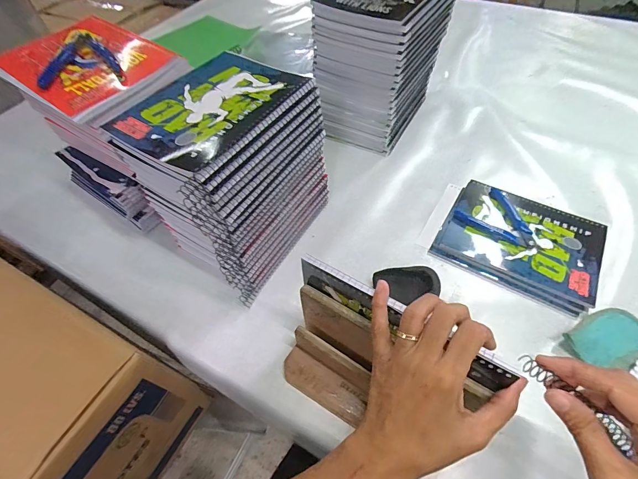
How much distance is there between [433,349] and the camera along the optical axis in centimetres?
25.4

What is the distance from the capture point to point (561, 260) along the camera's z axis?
1.484 ft

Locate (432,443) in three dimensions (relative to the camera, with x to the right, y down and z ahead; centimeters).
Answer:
(8.4, 15.0, 24.5)

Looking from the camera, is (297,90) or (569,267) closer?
(297,90)

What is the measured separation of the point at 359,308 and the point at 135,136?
0.946 feet

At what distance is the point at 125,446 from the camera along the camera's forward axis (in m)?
0.419

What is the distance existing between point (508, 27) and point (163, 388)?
41.21 inches

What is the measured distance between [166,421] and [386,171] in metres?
0.521

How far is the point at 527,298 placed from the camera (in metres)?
0.439

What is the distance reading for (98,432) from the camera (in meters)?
0.366

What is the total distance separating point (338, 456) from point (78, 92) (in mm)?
453

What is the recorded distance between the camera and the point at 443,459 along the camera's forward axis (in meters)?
0.244

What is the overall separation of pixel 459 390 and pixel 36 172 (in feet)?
2.879

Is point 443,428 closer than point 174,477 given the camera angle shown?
Yes

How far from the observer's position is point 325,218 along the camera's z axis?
0.527 meters

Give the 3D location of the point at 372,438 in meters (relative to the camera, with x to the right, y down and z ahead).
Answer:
(0.042, 0.155, 0.260)

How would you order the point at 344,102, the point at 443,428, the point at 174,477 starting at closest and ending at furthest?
the point at 443,428 < the point at 344,102 < the point at 174,477

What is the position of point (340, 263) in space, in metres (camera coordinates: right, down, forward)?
(0.031, 0.034, 0.478)

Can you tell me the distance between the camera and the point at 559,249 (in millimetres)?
461

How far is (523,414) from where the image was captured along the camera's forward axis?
13.88 inches

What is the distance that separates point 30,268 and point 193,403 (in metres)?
1.014

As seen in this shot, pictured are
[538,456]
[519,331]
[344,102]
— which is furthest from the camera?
[344,102]

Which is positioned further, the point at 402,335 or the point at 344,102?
the point at 344,102
